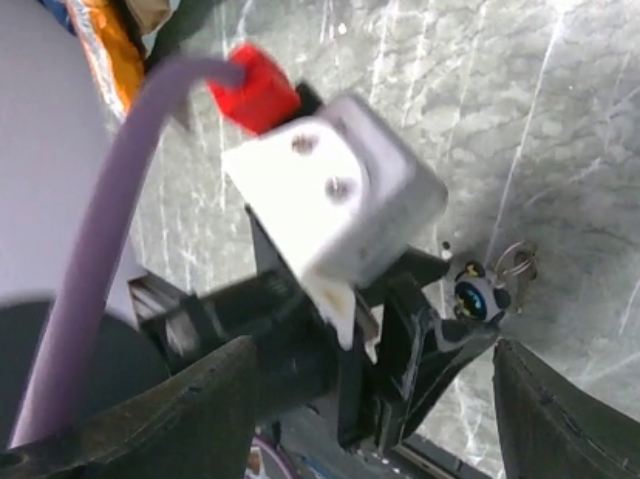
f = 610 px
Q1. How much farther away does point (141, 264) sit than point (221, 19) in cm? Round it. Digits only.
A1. 36

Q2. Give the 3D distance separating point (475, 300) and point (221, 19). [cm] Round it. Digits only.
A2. 30

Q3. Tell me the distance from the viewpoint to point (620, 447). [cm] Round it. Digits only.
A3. 7

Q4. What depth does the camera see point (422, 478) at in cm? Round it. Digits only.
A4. 40

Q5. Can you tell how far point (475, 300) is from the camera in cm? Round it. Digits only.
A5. 29

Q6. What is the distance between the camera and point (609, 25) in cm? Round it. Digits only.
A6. 22

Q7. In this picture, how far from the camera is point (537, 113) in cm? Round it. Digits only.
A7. 26

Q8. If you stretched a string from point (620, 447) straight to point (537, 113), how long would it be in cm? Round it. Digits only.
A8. 21

